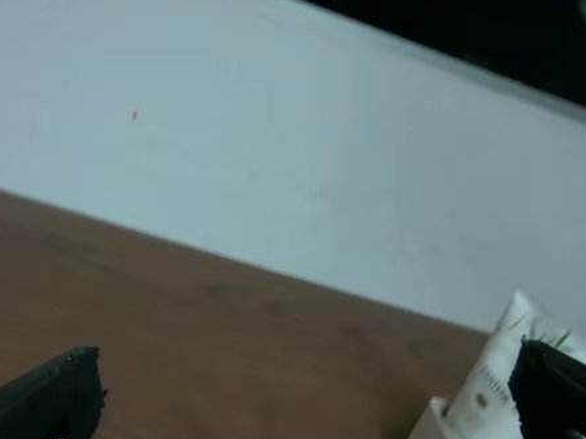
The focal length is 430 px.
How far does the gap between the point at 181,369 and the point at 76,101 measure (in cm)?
38.3

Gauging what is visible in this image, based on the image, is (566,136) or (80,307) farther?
(566,136)

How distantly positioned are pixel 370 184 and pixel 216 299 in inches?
10.51

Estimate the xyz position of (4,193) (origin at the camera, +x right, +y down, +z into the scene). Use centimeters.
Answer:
(-41.1, -3.7, 61.6)

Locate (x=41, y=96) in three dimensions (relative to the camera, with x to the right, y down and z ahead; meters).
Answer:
(-0.333, -0.164, 0.573)

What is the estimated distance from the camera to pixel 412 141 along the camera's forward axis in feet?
1.959

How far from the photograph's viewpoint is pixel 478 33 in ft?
1.969

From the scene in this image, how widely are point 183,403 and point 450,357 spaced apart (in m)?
0.392

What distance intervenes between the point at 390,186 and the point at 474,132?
0.136m

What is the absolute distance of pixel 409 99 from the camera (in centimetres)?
57.6

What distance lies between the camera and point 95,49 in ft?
1.811

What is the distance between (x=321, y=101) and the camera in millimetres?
577

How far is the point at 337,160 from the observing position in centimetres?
60.6

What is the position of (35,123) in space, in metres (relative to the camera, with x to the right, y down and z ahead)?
(-0.349, -0.131, 0.585)

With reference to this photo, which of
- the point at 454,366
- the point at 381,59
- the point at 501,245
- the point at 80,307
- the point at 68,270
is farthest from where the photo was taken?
the point at 501,245

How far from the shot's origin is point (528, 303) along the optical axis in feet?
1.037

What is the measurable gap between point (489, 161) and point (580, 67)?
0.200m

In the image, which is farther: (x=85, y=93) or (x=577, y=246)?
(x=577, y=246)

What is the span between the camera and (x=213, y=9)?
536 mm

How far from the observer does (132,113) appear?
1.906ft

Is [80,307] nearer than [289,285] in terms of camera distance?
Yes

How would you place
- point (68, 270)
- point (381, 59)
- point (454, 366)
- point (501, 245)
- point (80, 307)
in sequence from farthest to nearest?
point (501, 245), point (454, 366), point (381, 59), point (68, 270), point (80, 307)

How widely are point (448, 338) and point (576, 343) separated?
39.4cm
